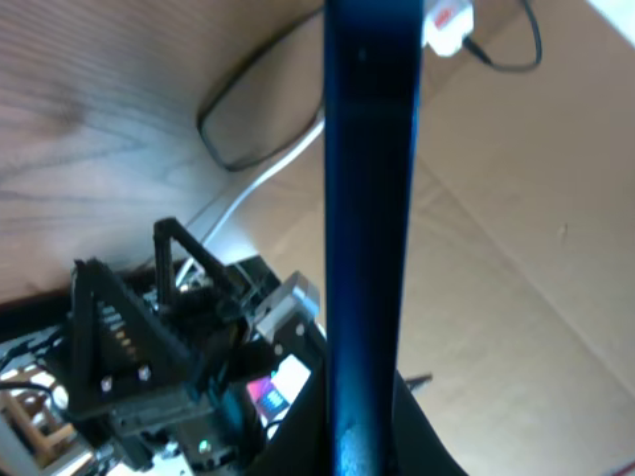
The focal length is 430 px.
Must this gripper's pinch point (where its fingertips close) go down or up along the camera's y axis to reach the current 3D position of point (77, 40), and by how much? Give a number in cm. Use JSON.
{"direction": "up", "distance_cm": 12.9}

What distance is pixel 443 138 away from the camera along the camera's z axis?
0.848 metres

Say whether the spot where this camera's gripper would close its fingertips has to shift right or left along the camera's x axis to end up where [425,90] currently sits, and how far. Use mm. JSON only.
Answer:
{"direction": "right", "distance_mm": 194}

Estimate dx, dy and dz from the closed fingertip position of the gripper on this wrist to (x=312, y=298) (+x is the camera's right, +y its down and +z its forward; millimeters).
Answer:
(-11, 5, 182)

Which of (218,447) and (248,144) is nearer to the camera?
(218,447)

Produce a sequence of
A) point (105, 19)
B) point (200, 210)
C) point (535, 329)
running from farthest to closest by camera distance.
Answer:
point (535, 329) > point (200, 210) > point (105, 19)

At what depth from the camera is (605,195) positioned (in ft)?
2.455

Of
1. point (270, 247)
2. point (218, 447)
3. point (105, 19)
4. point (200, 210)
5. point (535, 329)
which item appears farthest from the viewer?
point (270, 247)

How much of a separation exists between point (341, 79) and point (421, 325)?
0.895 metres

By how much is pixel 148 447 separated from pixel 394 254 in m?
0.421

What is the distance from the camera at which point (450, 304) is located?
34.08 inches

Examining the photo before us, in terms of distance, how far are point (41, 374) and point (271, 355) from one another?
0.898ft

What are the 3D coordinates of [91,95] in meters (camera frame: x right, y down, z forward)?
(-0.125, -0.079, 0.252)

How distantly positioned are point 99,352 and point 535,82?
0.836 m

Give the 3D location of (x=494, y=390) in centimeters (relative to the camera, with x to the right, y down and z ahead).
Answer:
(36.2, 31.3, 84.6)

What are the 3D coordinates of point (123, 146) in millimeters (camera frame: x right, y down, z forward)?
(-133, -64, 311)

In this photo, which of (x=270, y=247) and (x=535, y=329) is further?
(x=270, y=247)

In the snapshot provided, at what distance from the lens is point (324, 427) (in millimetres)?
72

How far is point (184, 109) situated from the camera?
32.1cm

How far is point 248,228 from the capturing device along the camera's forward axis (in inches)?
28.04

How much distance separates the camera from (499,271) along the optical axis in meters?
0.827

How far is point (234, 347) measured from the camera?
0.299 metres

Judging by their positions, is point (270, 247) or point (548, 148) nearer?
point (548, 148)

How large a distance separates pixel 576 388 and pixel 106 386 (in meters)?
0.860

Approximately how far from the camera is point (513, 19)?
0.783m

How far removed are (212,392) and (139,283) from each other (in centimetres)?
32.4

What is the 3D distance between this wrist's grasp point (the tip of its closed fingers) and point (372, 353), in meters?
0.038
